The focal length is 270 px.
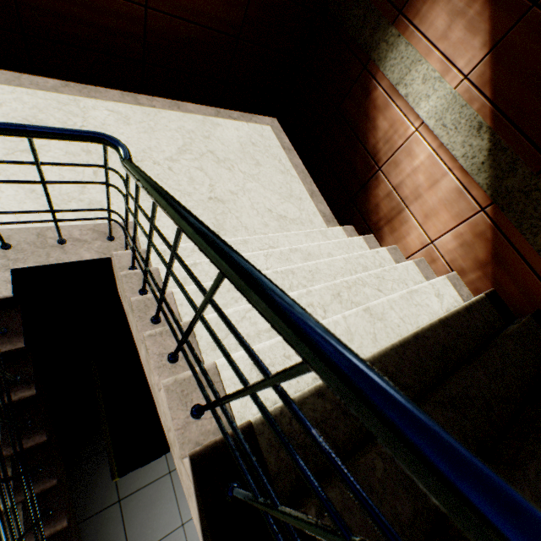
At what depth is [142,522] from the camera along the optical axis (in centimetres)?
274

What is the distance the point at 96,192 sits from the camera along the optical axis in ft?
7.80

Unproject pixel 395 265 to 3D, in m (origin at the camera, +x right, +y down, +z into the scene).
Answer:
(1.16, -0.04, 2.52)

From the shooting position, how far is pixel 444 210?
2.58m

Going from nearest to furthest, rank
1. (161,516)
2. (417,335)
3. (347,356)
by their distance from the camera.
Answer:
1. (347,356)
2. (417,335)
3. (161,516)

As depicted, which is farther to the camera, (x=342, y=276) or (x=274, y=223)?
(x=274, y=223)

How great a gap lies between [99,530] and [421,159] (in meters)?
4.76

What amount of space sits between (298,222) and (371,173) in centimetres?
100

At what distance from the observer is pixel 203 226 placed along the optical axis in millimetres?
722

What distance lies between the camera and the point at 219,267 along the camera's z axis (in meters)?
0.60

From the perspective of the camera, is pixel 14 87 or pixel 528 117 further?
pixel 14 87

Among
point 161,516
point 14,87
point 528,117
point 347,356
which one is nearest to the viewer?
point 347,356

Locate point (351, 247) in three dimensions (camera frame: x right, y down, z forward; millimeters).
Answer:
(882, -254, 2955)

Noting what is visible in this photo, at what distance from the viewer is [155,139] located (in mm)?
2990

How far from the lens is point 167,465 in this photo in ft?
9.99

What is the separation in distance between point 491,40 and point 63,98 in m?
3.87

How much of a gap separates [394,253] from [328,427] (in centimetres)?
228

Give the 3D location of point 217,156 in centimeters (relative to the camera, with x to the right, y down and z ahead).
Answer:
(-64, -138, 329)

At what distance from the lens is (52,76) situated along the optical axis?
109 inches

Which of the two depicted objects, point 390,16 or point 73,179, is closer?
point 73,179

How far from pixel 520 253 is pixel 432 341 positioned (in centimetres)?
127

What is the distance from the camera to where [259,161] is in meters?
3.61

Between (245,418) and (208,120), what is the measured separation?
363cm
